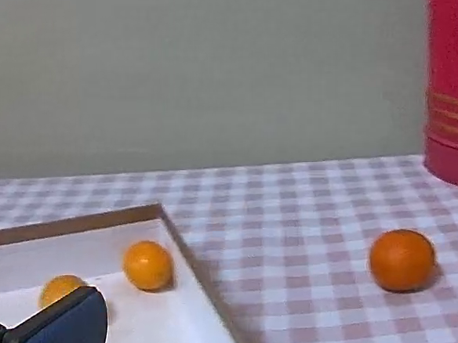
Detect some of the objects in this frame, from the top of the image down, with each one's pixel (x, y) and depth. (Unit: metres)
orange fruit: [403, 260]; 0.345 m
orange fruit: [147, 265]; 0.354 m
orange fruit: [57, 287]; 0.309 m

